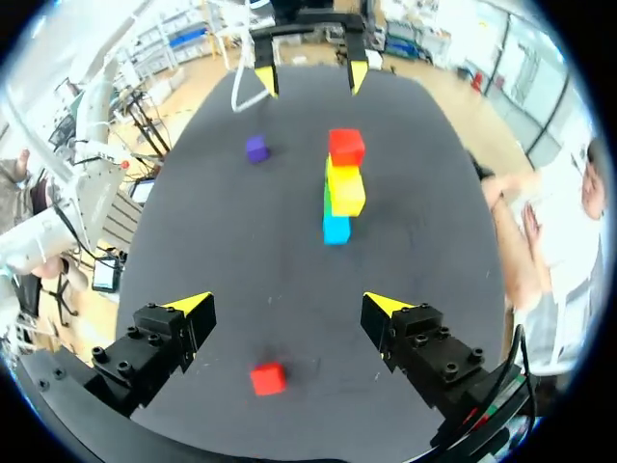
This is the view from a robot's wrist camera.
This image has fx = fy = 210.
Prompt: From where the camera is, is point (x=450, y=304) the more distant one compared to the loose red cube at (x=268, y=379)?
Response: Yes.

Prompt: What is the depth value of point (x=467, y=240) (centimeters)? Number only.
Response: 24.7

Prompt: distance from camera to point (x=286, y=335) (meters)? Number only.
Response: 0.219

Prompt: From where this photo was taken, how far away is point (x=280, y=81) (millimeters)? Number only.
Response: 466

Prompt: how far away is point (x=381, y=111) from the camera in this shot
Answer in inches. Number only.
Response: 15.2

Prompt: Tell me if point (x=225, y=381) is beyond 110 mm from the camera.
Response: Yes.

